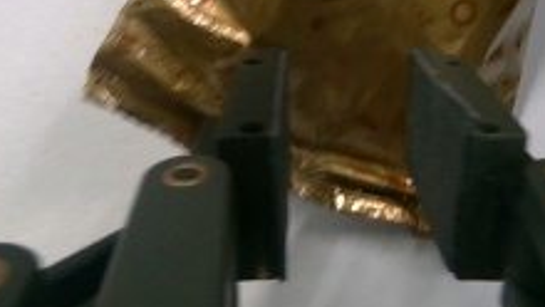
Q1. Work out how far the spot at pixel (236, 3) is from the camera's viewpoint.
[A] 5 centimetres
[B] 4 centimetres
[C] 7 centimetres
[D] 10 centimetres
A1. [D]

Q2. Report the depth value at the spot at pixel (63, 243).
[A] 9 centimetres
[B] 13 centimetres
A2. [B]

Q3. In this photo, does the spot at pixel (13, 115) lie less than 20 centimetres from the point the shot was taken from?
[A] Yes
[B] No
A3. [A]

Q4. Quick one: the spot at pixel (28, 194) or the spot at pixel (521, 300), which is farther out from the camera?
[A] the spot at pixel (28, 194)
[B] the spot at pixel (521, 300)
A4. [A]

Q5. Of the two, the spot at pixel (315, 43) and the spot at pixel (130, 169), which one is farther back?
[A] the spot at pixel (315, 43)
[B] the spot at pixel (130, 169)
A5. [B]

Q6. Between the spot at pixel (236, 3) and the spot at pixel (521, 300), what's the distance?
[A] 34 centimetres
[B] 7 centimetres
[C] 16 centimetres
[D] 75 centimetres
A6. [B]

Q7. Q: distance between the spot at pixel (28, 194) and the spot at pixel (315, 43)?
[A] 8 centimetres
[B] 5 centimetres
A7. [A]

